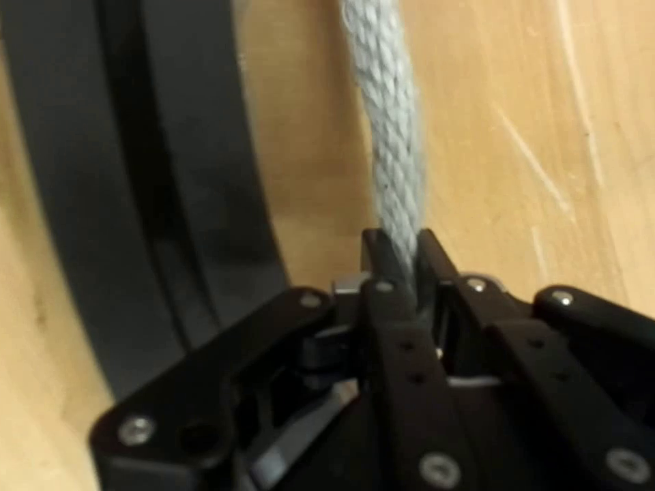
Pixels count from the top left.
Say which is nearer to the lens: the point at (316, 60) or the point at (385, 398).
Going with the point at (385, 398).
For the point at (403, 318) and the point at (97, 442), whose distance to the camera is larger?
My answer is the point at (403, 318).
What's the depth to the point at (35, 429)?
22 cm or so.
the camera and the point at (127, 277) less than 9 cm apart? Return a boolean.
False
depth from camera for the point at (559, 385)
Maybe 9 cm.
Roughly how far is the point at (97, 442) from the point at (35, 429) in the actual scene?
I'd say 18 cm.
What is the Euclidean distance between the point at (316, 60) and the point at (385, 398)?
approx 20 cm
